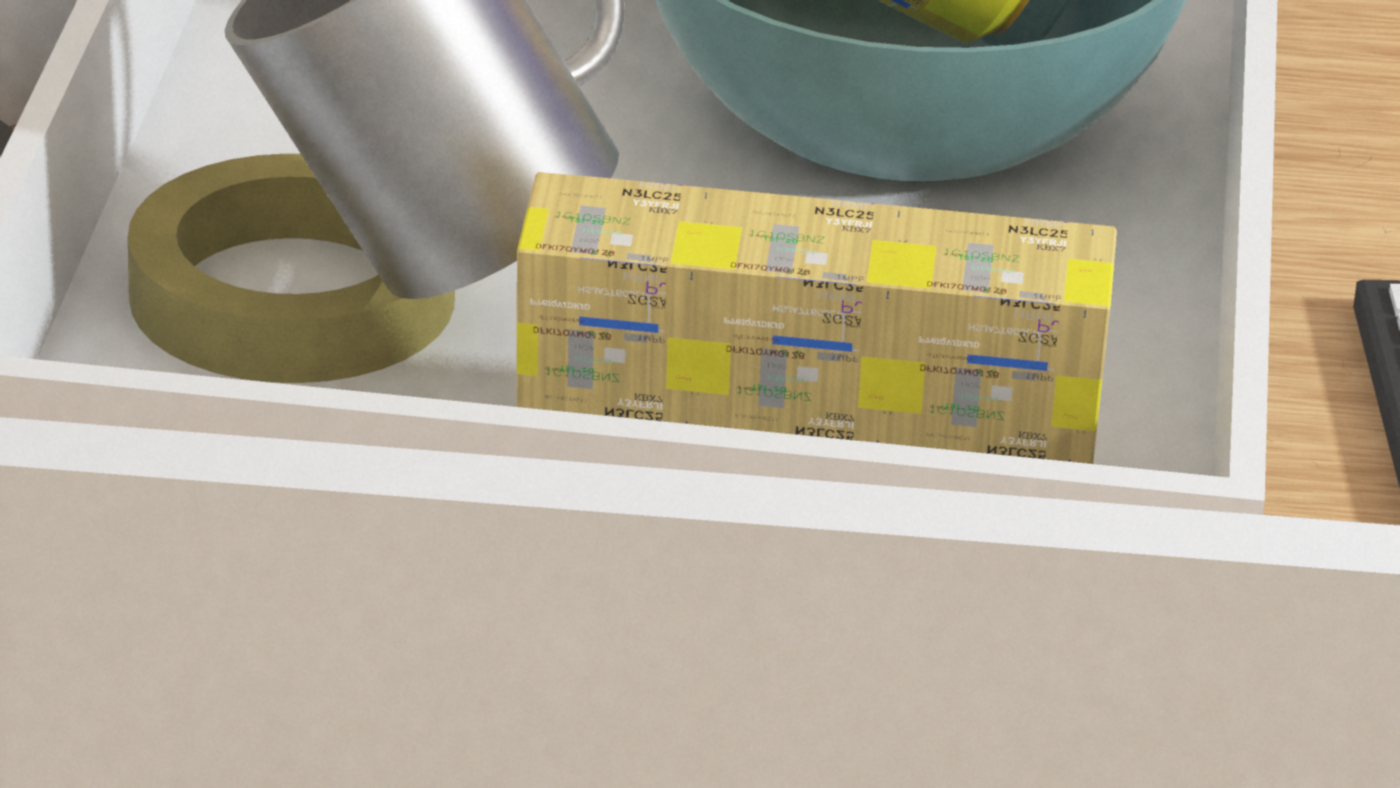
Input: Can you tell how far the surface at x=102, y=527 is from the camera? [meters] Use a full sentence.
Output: Looking through the camera, the surface at x=102, y=527 is about 1.11 m away.
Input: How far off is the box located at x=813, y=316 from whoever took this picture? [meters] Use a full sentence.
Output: Along the camera's viewing axis, the box located at x=813, y=316 is 1.44 m out.
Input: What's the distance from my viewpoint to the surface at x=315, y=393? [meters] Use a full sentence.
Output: Seen from the camera, the surface at x=315, y=393 lies at a depth of 1.40 m.
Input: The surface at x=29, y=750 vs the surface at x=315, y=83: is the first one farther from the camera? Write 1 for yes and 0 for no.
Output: 0
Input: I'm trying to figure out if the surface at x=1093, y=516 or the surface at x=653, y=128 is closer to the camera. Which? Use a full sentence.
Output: In the depth comparison of the surface at x=1093, y=516 and the surface at x=653, y=128, the closer one is the surface at x=1093, y=516.
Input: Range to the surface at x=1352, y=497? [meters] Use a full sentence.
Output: In camera coordinates, the surface at x=1352, y=497 has a depth of 1.52 m.
